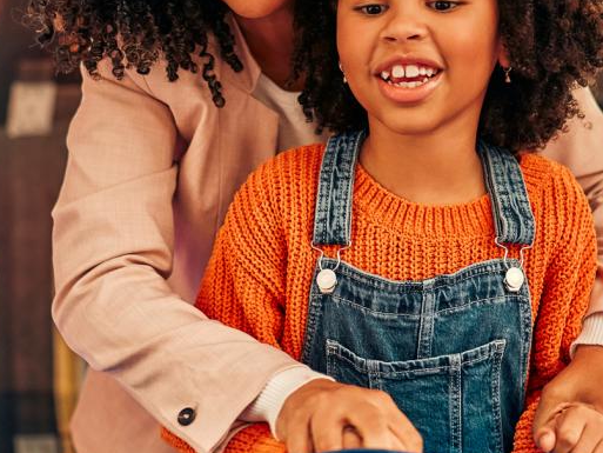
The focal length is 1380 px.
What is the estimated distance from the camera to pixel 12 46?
5.97 feet

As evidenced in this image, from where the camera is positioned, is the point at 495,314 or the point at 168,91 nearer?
the point at 495,314

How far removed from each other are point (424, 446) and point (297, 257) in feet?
0.54

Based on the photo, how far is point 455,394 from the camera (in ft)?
3.31

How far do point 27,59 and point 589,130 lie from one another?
83 cm

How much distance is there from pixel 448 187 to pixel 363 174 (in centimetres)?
7

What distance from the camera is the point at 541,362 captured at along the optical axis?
3.47ft

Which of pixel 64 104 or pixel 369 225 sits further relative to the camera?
pixel 64 104

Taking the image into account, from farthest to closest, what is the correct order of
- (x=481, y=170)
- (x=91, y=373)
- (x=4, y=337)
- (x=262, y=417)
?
1. (x=4, y=337)
2. (x=91, y=373)
3. (x=481, y=170)
4. (x=262, y=417)

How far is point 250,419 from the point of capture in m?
0.90

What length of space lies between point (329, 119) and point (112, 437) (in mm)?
389

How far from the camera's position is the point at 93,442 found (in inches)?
52.5

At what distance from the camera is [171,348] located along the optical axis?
3.17 feet

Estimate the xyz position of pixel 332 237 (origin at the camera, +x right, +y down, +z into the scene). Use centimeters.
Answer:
(2, 1, 102)

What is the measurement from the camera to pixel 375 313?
100 cm

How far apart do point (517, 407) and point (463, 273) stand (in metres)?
0.11

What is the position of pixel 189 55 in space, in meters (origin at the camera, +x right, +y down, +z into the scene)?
(-0.10, -0.15, 1.20)

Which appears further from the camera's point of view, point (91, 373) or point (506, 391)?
point (91, 373)

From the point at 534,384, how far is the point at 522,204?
137 mm

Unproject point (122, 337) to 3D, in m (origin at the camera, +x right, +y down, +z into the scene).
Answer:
(-0.13, 0.08, 1.01)

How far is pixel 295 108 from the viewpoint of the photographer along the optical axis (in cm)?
124

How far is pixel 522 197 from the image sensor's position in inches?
41.2

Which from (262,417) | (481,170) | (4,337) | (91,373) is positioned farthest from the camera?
(4,337)
